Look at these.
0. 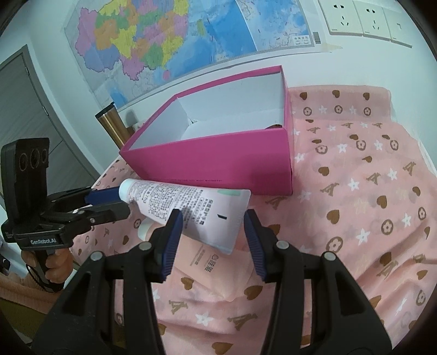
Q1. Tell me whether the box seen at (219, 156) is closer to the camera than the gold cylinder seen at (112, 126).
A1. yes

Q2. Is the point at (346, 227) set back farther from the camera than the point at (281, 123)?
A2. no

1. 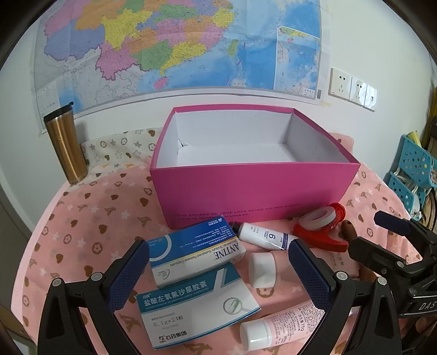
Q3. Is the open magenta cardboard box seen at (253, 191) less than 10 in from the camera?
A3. yes

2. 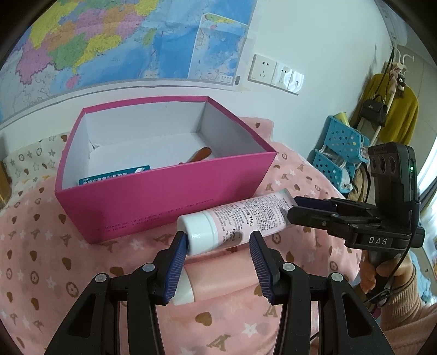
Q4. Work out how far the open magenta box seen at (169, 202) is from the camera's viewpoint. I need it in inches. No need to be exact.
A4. approximately 8 in

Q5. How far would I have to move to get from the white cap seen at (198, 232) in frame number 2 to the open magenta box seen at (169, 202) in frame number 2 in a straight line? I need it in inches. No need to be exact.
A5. approximately 4 in

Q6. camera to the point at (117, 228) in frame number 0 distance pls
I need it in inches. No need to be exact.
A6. approximately 11 in

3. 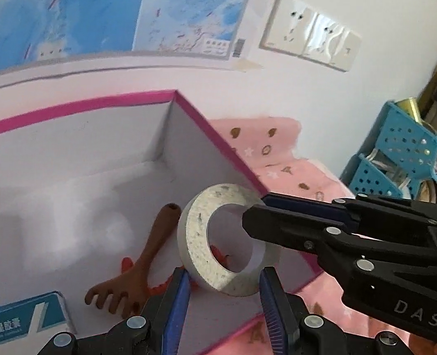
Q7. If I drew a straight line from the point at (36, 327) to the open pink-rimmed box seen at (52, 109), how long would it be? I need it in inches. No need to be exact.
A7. approximately 7 in

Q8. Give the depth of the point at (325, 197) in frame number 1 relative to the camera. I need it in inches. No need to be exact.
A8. approximately 9 in

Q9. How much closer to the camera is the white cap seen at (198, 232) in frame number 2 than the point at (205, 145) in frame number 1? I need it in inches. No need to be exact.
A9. 11 in

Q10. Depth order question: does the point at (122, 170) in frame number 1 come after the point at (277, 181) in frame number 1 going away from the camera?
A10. yes

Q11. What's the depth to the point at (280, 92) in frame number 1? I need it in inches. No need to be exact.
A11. approximately 14 in

